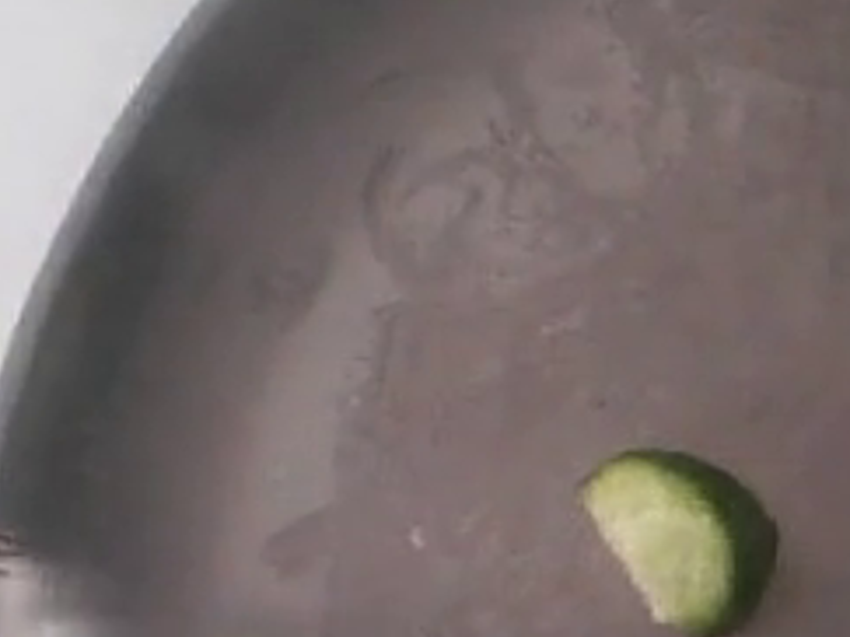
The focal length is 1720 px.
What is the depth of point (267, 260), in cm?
21.2
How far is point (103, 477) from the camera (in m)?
0.208
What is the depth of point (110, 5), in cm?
22.9
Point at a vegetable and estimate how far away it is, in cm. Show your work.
Pixel: (690, 533)
Edges: (638, 453), (746, 620)
Span in pixels = √((746 - 638)² + (620 - 453)²) = 199 px
True span ≈ 2.3 cm
Depth = focal length · true span / span in pixels = 1720 · 2.3 / 199 = 19.9 cm
